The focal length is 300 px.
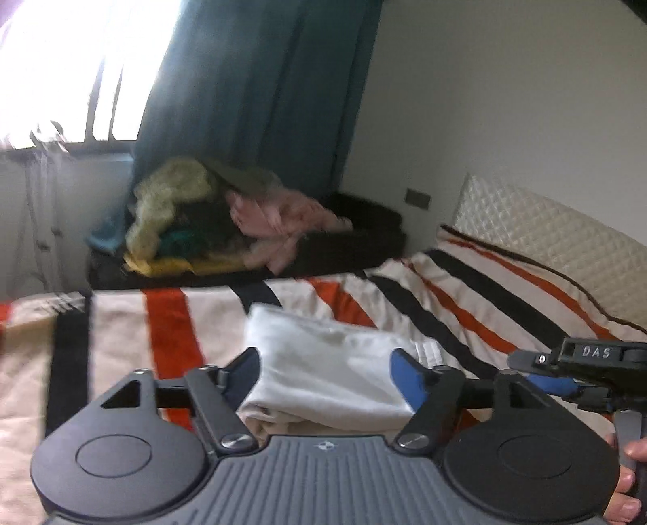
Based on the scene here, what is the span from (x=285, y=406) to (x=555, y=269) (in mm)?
1220

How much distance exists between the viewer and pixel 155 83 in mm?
1057

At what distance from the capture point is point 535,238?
1087mm

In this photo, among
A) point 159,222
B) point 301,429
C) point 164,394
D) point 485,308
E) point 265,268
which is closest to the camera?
point 164,394

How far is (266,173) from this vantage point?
1556mm

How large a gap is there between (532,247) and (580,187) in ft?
1.266

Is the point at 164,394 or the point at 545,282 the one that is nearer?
the point at 164,394

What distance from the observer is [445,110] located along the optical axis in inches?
55.58

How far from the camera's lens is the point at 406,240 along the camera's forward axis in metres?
1.730

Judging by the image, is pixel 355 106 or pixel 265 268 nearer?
pixel 265 268

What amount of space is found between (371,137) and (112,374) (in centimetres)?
196.1

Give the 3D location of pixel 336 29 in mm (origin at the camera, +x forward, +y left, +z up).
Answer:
(1483, -48, 1689)

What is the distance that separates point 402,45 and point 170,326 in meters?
2.105

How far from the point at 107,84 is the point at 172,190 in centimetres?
84.7

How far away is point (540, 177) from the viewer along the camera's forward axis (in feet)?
3.581

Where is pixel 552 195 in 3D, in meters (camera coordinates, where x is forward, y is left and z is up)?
(1.061, -1.018, 0.398)

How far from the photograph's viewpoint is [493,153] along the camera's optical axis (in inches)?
49.49

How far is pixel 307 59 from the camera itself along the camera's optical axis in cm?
150.8

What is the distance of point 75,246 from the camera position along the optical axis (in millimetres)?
1158

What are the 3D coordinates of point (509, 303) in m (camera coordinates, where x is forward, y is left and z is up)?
(0.901, -0.615, -0.070)

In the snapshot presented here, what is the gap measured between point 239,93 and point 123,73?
0.708m

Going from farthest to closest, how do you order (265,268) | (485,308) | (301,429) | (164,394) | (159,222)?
(265,268)
(159,222)
(485,308)
(301,429)
(164,394)

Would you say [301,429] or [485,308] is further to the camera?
[485,308]
